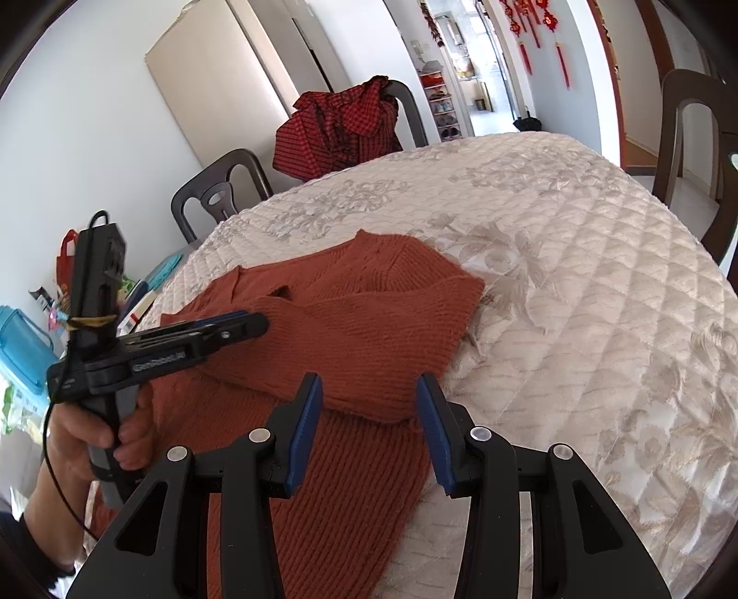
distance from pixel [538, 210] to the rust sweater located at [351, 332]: 20.2 cm
